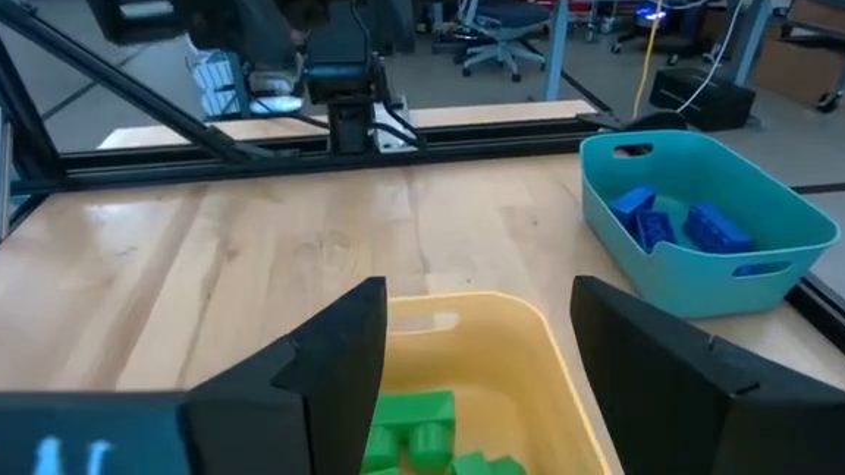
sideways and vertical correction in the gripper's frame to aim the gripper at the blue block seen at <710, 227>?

Right 23.8 centimeters and down 10.5 centimeters

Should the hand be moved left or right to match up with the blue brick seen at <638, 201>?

Right

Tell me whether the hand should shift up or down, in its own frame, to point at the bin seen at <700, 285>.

Down

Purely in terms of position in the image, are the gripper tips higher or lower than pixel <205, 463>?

Higher

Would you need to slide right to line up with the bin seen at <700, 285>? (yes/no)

Yes

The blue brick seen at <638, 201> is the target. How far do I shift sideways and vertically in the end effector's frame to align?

Right 18.6 centimeters and down 9.2 centimeters

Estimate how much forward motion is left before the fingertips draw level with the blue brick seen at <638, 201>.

33.3 centimeters

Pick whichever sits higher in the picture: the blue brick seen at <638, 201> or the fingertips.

The blue brick seen at <638, 201>

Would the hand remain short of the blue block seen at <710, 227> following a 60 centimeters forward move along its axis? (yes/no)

No

